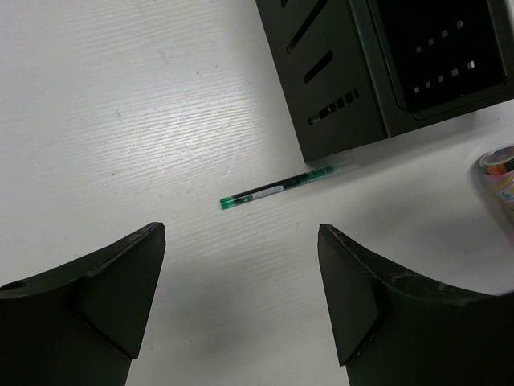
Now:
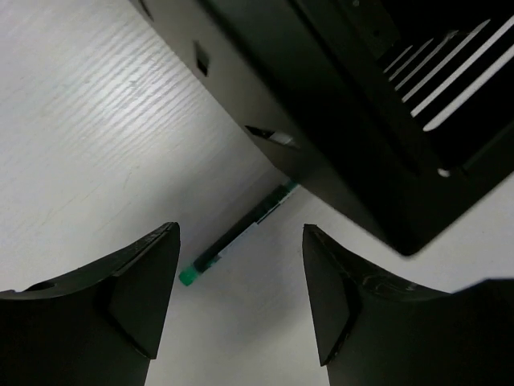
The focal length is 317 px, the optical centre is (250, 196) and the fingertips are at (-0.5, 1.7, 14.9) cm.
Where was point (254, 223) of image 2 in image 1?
[281, 187]
